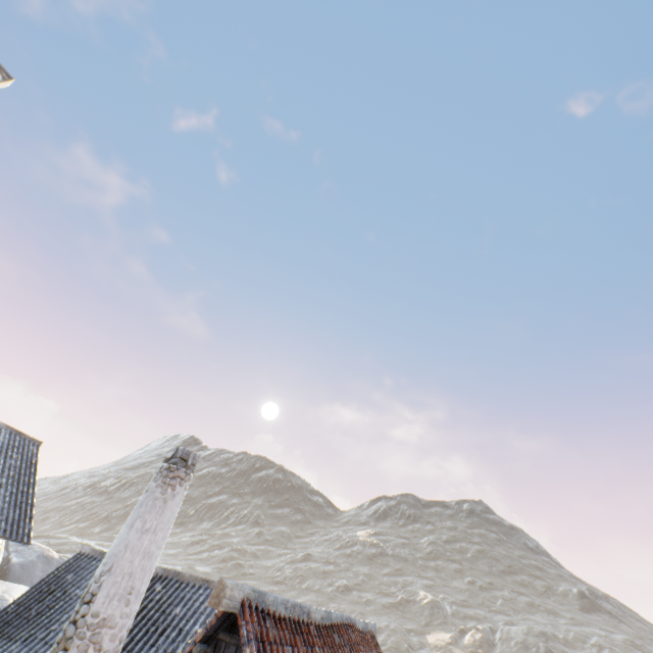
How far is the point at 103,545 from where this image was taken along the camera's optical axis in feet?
173

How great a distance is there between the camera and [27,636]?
7227mm

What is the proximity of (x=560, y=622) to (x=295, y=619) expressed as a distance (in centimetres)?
7335

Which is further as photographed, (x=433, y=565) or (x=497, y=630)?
(x=433, y=565)

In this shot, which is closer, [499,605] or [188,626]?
[188,626]

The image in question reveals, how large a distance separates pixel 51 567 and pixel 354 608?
128 feet

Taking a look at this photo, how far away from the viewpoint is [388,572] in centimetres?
6231

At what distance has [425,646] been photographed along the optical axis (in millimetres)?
40156

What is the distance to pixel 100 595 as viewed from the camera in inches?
213

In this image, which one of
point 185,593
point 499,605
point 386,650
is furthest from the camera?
point 499,605

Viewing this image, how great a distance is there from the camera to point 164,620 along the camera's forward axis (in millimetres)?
7172

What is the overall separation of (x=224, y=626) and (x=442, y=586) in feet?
241

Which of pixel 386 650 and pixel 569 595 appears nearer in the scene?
pixel 386 650

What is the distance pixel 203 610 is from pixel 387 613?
54.0 meters

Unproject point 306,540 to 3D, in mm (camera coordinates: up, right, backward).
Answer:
(-51188, -4765, -78188)

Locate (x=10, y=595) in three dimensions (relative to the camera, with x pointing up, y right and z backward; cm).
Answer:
(-1788, -2101, -2172)

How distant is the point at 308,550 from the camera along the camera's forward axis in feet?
232

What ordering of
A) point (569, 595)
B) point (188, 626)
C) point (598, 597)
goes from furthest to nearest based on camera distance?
point (598, 597)
point (569, 595)
point (188, 626)

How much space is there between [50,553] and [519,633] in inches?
2227

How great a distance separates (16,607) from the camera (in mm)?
8039

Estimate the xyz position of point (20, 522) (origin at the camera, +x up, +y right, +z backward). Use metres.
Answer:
(-6.11, -9.51, -10.16)

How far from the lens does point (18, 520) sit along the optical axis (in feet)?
33.5

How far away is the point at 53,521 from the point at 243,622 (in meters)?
108
